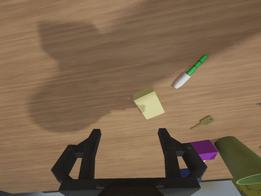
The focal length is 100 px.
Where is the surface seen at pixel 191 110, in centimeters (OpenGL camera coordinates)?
(11.9, -2.5, -18.5)

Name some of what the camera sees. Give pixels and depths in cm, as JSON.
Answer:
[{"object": "plug", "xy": [191, 70], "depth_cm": 13.1}, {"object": "key", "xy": [204, 122], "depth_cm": 20.0}, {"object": "cup", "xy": [239, 160], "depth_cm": 19.6}, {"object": "block", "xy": [148, 102], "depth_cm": 14.7}]

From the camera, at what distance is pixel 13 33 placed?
0.110 meters

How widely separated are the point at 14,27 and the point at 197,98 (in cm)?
26.7

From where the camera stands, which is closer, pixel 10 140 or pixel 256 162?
pixel 256 162

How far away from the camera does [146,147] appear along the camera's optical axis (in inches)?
10.24

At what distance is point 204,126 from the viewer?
0.213 metres

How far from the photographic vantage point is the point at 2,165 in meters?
0.309

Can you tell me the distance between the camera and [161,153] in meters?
0.283

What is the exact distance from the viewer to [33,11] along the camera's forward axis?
9.9 centimetres

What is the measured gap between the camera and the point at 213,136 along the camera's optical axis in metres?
0.237

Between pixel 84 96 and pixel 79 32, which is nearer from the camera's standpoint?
pixel 79 32

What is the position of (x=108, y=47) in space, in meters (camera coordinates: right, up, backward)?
(-0.028, 0.063, -0.120)

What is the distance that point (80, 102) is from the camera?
169mm

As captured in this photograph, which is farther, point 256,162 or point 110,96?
point 256,162

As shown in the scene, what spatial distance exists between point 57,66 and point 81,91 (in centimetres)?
4.6

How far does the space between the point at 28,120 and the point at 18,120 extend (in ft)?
0.065

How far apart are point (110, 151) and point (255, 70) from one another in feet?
1.106
